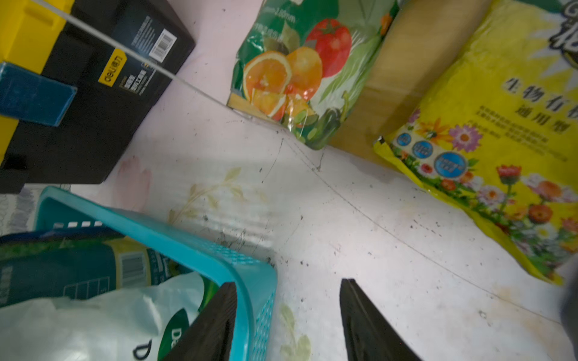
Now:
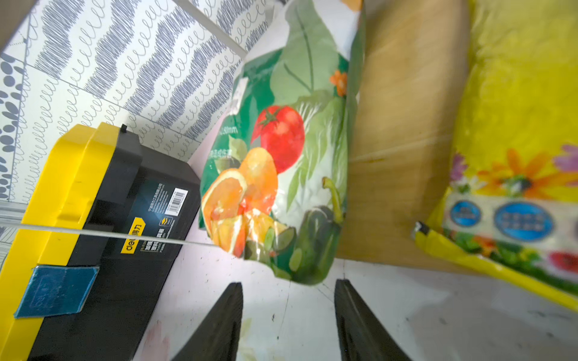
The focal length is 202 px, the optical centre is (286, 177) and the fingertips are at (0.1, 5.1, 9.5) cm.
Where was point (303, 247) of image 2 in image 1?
[318, 128]
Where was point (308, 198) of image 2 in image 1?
[332, 100]
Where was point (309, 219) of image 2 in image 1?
[327, 114]
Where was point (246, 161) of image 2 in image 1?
[295, 53]
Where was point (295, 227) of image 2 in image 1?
[319, 115]
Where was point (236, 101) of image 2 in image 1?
out of view
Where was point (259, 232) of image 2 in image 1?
[293, 109]
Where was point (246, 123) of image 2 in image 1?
[306, 20]
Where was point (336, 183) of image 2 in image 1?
[349, 97]
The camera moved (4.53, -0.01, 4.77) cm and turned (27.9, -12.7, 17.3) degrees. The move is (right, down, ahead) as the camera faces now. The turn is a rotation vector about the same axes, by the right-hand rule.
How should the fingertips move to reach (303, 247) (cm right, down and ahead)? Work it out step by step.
In image 1: (318, 128)
Lens distortion: small
Without the rotation = (318, 128) rotated by (-27.9, 12.7, -17.3) degrees = (364, 212)
Disparity in x = 364 - 303 = 61 px
Pixels from centre = 364 - 286 = 78 px
Depth = (focal length × move right - pixels from centre × move ahead) / disparity = (202 × 4.53 - 78 × 4.77) / 61 = (915.06 - 372.06) / 61 = 543 / 61 = 8.9 cm
Right of the camera ≈ 0.7 cm
Down from the camera ≈ 2.9 cm
From the fingertips = (right, down, depth) - fingertips = (0.7, 2.9, 8.9) - (0.1, 5.1, 9.5) = (0.6, -2.2, -0.6) cm
Is that point where the fingertips would close? no
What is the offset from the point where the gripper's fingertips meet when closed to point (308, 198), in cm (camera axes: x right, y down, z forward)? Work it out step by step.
In image 1: (332, 100)
Lens distortion: small
Without the rotation = (332, 100) rotated by (-27.9, 12.7, -17.3) degrees = (366, 182)
Disparity in x = 366 - 308 = 58 px
Pixels from centre = 366 - 286 = 80 px
Depth = (focal length × move right - pixels from centre × move ahead) / disparity = (202 × 4.53 - 80 × 4.77) / 58 = (915.06 - 381.6) / 58 = 533.46 / 58 = 9.2 cm
Right of the camera = (x - centre x) × depth / focal length = (308 - 286) × 9.2 / 202 = 1.0 cm
Down from the camera = (y - centre y) × depth / focal length = (198 - 177) × 9.2 / 202 = 1.0 cm
From the fingertips = (right, down, depth) - fingertips = (1.0, 1.0, 9.2) - (0.1, 5.1, 9.5) = (0.9, -4.1, -0.3) cm
Is that point where the fingertips would close? no
